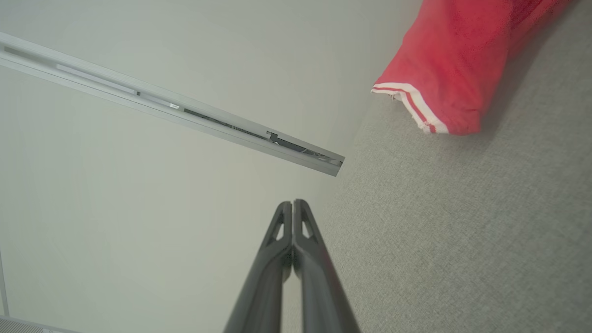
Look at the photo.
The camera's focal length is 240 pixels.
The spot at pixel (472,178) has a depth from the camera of 18.2 centimeters.
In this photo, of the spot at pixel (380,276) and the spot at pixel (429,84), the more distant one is the spot at pixel (380,276).
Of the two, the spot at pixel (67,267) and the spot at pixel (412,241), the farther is the spot at pixel (67,267).
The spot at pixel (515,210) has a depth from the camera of 14.7 centimeters.
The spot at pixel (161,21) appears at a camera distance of 52.0 centimeters.
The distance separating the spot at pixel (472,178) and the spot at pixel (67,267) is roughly 104.9 centimeters.
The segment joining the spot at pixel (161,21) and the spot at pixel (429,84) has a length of 57.9 centimeters.
